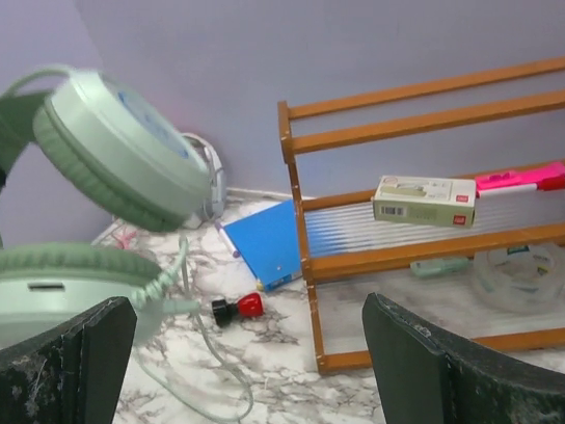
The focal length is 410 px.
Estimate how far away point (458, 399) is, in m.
0.078
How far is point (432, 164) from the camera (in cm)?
68.6
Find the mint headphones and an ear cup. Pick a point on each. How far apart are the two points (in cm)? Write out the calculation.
Mint headphones: at (101, 134), depth ≈ 19.7 cm
Ear cup: at (82, 170), depth ≈ 20.1 cm
Gap in the image plane ≈ 2.0 cm
Depth gap = 20.1 - 19.7 = 0.4 cm
Straight-line distance = √(gap in the image plane² + depth gap²) = √(2.0² + 0.4²) = 2.0 cm
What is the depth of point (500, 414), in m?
0.064
